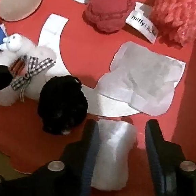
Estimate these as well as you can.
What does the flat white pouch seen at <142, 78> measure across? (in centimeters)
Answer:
5.6 cm
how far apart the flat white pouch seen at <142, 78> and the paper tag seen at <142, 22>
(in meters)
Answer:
0.054 m
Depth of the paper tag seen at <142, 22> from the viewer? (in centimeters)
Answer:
18.4 cm
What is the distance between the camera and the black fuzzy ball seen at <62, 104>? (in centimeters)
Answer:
12.8 cm
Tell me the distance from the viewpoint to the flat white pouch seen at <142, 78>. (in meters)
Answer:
0.161 m
